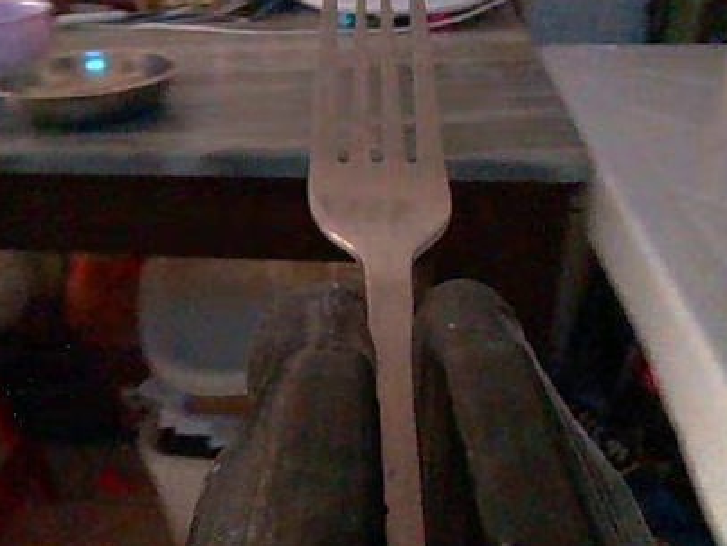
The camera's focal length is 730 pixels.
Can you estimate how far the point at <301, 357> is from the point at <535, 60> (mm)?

613 mm

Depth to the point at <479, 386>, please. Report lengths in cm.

7.0 cm

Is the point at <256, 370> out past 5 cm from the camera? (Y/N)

Y

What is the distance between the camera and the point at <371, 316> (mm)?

104 mm

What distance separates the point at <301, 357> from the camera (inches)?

2.9 in

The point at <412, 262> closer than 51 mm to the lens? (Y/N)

N

